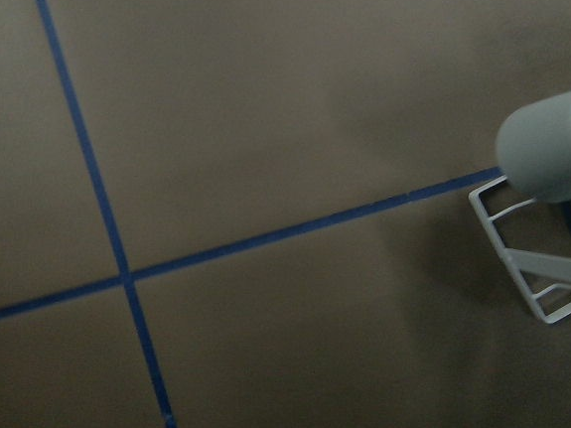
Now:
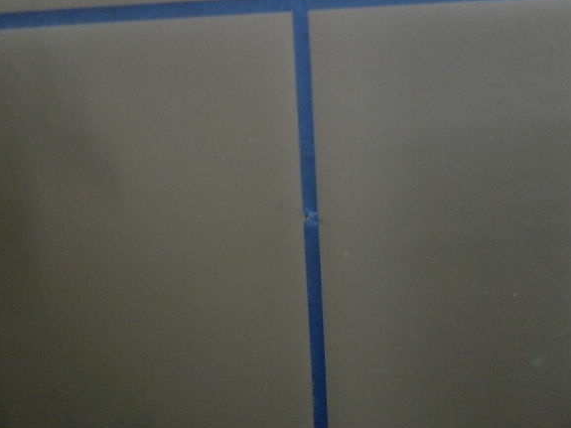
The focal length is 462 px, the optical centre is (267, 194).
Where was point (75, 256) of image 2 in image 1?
out of view
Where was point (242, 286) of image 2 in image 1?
out of view
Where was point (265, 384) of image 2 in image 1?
out of view
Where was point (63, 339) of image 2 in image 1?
out of view
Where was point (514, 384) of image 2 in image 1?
out of view
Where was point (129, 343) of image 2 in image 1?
out of view
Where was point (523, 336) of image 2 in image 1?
out of view
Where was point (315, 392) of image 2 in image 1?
out of view
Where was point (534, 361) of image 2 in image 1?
out of view
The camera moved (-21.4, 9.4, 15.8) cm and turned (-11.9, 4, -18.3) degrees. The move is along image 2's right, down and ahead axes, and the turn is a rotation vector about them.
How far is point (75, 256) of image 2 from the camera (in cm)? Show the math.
In image 1: out of view, so can't triangulate
Depth ≈ 31.7 cm
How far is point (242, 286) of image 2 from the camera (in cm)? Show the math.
In image 1: out of view, so can't triangulate
Depth ≈ 32.0 cm
